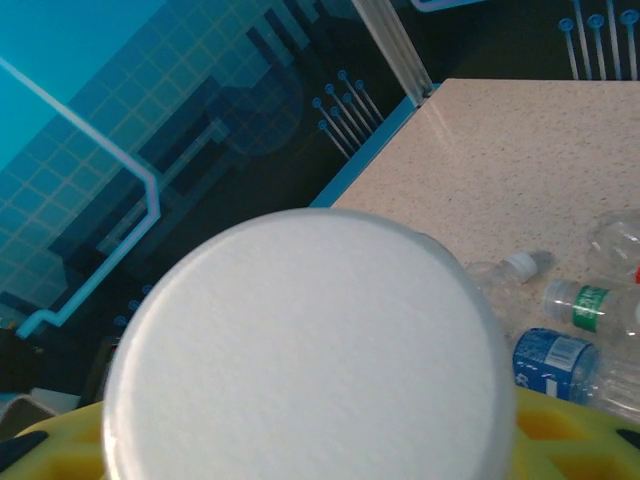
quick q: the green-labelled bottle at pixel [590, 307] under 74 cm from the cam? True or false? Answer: True.
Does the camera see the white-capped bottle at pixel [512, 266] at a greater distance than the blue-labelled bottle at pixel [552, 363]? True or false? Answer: True.
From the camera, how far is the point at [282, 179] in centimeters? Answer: 75.3 cm.
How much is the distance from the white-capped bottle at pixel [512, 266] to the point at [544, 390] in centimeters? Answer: 14.4 cm.
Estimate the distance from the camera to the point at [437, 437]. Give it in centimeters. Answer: 4.9 cm.
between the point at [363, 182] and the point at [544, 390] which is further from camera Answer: The point at [363, 182].
